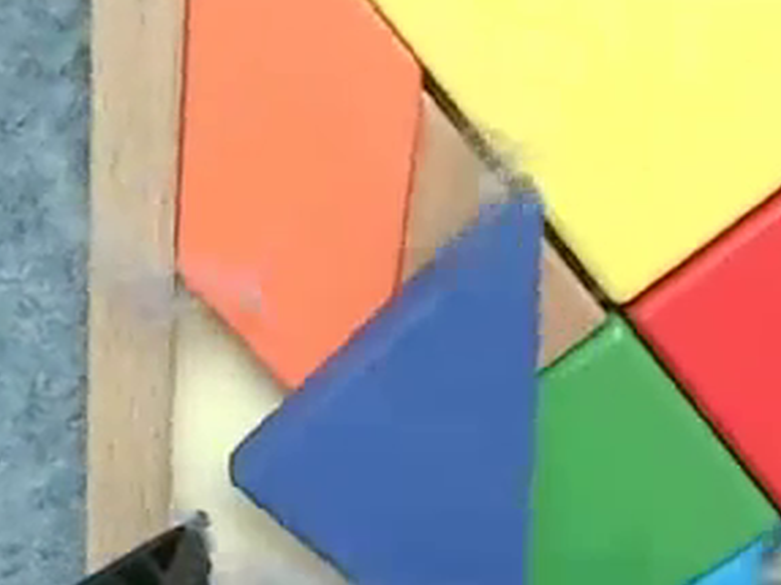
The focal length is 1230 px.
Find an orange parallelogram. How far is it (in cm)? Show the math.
Pixel: (289, 137)
Endpoints: (185, 93), (430, 104)
Span in the image = √((430 − 185)² + (104 − 93)²) = 245 px
Real span ≈ 2.6 cm
Distance = focal length × real span ÷ span in the image = 1230 × 2.6 ÷ 245 = 13.1 cm
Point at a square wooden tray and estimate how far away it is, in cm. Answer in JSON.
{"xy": [134, 137], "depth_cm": 13.4}
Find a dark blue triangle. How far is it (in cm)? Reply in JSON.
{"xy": [414, 447], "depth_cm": 14.0}
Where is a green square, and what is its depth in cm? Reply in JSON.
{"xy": [632, 488], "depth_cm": 14.9}
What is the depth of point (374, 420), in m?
0.14
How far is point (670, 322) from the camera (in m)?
0.14
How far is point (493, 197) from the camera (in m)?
0.14
